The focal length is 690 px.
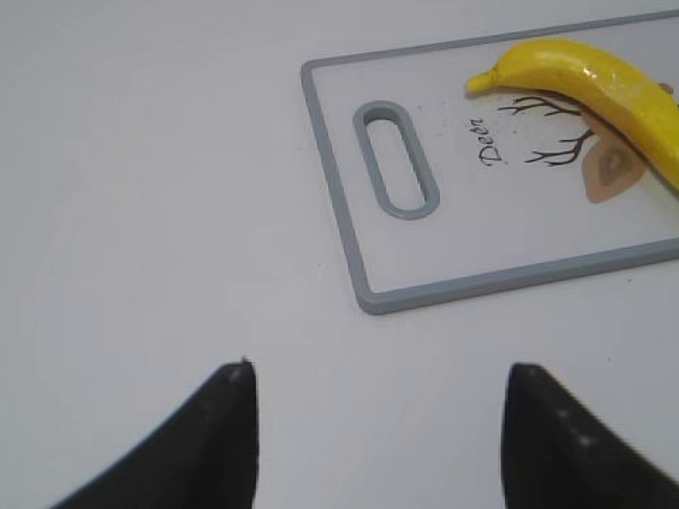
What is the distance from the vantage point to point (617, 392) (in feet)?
1.187

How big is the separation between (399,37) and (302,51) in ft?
0.259

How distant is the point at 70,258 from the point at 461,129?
26.6cm

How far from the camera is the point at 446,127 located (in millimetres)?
476

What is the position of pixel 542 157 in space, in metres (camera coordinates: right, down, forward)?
(0.135, -0.065, 0.456)

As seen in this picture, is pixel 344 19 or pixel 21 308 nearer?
pixel 21 308

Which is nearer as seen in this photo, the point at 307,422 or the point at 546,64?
the point at 307,422

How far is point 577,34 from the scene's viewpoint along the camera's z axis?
21.20 inches

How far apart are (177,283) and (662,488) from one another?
357 millimetres

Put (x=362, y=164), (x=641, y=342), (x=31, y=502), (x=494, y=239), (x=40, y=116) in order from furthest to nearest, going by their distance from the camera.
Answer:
(x=40, y=116) > (x=362, y=164) > (x=494, y=239) > (x=641, y=342) > (x=31, y=502)

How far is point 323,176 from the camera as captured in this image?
1.508 ft

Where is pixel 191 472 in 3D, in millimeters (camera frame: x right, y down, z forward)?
(-18, 26, 85)

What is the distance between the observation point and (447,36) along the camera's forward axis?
1.790ft

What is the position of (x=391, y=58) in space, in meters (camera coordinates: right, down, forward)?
(0.039, -0.150, 0.525)

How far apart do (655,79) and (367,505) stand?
372mm

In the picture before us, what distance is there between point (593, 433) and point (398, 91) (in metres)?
0.433

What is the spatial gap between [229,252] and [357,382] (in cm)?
11.6

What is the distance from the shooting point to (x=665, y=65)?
0.511 m

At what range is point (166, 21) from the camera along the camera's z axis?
1.861ft

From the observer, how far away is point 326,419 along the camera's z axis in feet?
1.176

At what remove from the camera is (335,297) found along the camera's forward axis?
402 mm

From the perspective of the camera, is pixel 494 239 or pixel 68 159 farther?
pixel 68 159

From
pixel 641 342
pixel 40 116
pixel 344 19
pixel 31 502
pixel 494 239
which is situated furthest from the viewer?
pixel 344 19
